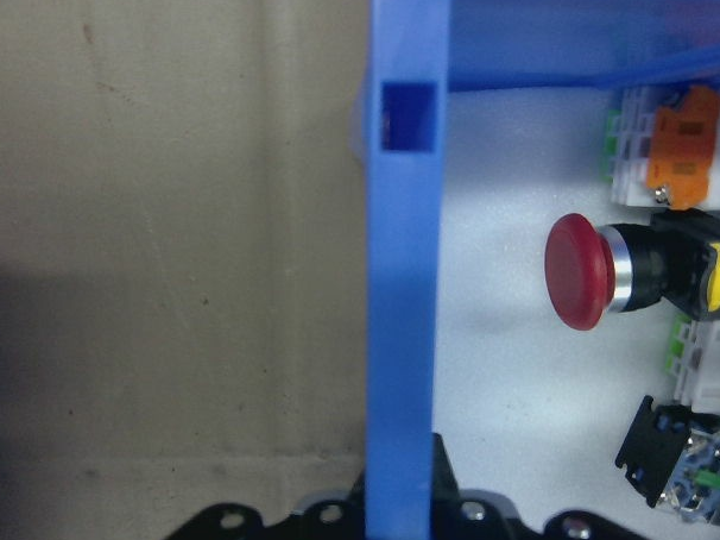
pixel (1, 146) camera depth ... 22.3 cm
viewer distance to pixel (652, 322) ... 24.0 cm
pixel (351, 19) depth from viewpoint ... 21.6 cm
